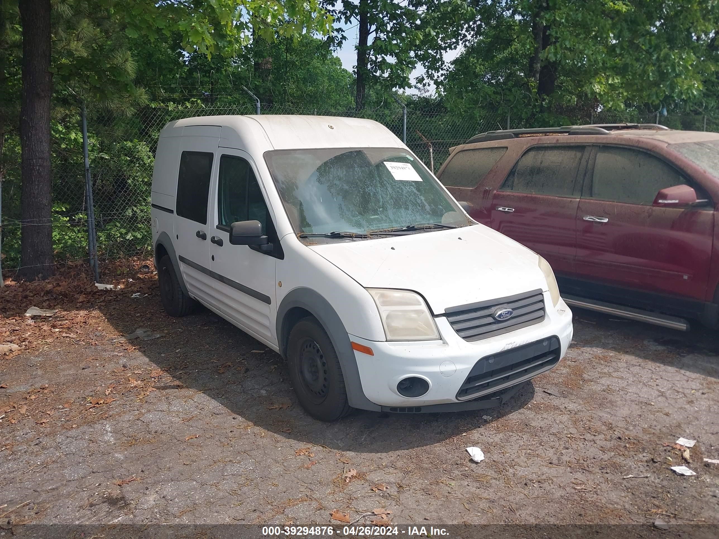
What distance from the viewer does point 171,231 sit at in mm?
6469

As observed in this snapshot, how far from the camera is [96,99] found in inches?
340

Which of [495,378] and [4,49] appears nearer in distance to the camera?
[495,378]

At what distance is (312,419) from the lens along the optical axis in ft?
14.4

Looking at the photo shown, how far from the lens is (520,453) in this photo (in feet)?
12.8

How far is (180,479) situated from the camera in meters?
3.69

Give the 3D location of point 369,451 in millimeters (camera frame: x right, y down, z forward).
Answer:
(67, 1173, 3951)

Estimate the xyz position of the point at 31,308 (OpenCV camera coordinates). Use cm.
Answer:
(-388, 47, 726)

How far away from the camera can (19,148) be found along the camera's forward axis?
30.9 ft

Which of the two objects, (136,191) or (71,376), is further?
(136,191)

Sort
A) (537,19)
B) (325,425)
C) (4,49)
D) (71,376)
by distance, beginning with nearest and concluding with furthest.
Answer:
(325,425), (71,376), (4,49), (537,19)

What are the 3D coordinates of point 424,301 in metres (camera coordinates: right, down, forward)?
(0.41, 0.20, 3.85)

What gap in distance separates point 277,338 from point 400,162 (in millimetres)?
1899

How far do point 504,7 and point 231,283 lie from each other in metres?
11.6

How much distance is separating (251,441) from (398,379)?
1.15 meters

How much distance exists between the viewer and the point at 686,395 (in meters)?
4.64

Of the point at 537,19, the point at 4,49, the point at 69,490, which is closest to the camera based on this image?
the point at 69,490

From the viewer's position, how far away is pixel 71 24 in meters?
8.62

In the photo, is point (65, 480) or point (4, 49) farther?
point (4, 49)

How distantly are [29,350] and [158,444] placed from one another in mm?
2791

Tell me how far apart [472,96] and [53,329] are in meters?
9.93

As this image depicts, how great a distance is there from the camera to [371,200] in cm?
491

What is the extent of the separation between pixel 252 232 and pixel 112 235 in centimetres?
634
